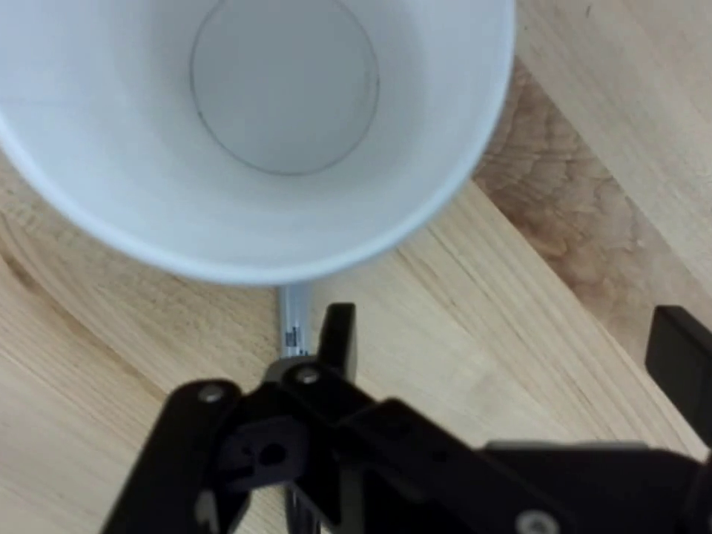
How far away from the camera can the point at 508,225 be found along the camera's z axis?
210mm

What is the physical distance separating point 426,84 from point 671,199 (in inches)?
5.27

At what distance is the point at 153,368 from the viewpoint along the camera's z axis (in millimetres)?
215

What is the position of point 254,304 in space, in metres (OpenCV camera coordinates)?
(-0.039, 0.014, 0.212)

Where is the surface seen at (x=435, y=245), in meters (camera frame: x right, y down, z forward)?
(0.031, -0.008, 0.210)

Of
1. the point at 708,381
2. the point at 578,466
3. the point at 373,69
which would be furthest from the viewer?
the point at 373,69

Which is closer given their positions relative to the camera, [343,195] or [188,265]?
[188,265]

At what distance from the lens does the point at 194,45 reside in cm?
18.1

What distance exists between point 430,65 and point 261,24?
75mm

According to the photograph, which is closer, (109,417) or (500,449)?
(500,449)

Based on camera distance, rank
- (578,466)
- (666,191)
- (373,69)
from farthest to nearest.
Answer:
(666,191), (373,69), (578,466)

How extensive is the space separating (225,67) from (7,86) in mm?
101

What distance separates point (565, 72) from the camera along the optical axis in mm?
199

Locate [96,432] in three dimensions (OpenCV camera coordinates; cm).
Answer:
(-10.0, 6.4, 22.0)

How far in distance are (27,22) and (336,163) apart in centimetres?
10.7

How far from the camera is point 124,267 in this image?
0.21m

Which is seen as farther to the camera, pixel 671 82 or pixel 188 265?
pixel 671 82

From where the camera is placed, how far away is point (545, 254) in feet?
0.70

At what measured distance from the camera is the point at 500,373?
22.4 centimetres

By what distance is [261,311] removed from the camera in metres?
0.21

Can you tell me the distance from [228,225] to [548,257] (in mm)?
142

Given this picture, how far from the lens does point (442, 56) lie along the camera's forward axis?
0.12 meters

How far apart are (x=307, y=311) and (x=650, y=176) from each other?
0.15 meters
